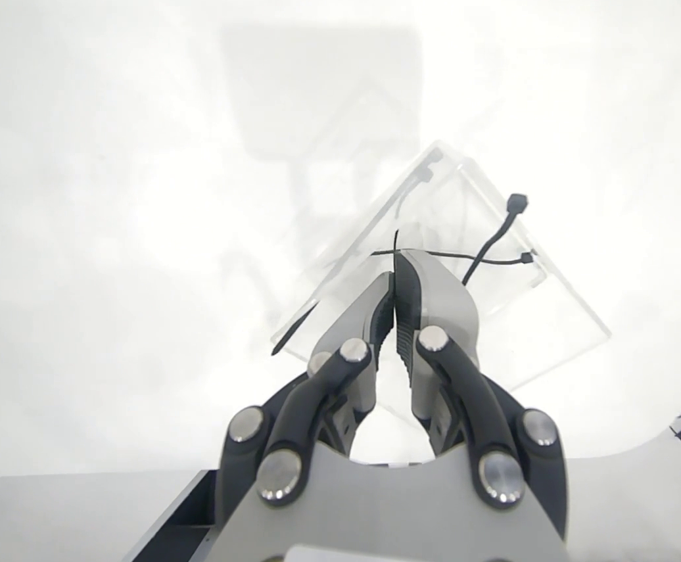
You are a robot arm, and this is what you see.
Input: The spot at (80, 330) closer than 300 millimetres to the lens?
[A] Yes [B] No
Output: [A]
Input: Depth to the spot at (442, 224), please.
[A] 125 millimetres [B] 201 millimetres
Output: [A]
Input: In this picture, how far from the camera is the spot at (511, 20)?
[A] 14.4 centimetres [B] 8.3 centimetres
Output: [B]
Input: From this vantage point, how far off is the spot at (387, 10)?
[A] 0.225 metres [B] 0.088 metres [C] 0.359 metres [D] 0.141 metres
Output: [B]
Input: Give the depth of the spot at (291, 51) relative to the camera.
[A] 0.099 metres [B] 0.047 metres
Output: [A]
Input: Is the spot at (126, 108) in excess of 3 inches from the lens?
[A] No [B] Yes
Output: [B]
